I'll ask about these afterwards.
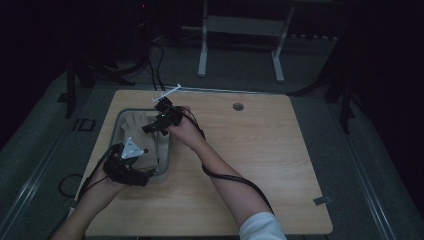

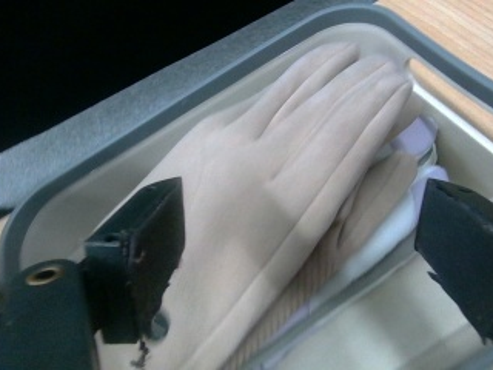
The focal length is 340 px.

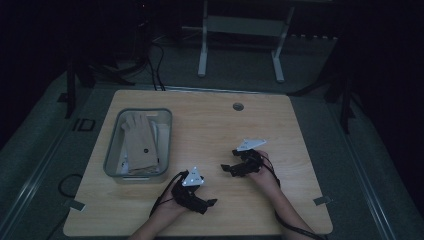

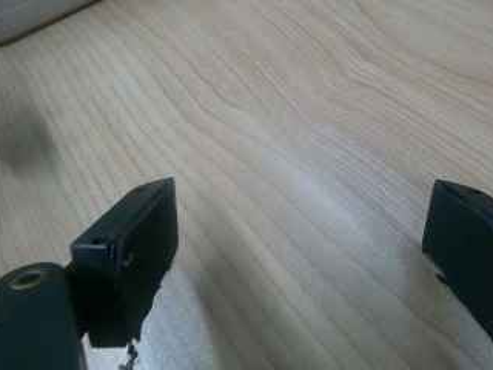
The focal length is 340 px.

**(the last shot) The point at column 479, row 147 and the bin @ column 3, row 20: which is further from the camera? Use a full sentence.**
Looking at the point at column 479, row 147 and the bin @ column 3, row 20, the one further back is the bin @ column 3, row 20.

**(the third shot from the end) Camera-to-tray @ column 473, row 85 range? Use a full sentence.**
The tray @ column 473, row 85 lies at roughly 15.3cm from the camera.

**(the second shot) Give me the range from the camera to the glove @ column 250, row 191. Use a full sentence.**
In camera coordinates, the glove @ column 250, row 191 has a depth of 13.7cm.

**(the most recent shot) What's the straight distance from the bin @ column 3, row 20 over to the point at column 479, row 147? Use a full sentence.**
Measured in 3D, the distance from the bin @ column 3, row 20 to the point at column 479, row 147 is 25.0cm.

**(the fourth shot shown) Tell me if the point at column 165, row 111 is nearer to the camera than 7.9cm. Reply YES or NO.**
NO

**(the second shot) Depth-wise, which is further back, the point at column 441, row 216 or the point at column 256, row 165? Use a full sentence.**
Ranking the point at column 441, row 216 and the point at column 256, row 165 by depth, the farther comes out as the point at column 256, row 165.

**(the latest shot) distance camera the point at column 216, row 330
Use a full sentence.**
Relative to the camera, the point at column 216, row 330 sits at a depth of 10.1cm.

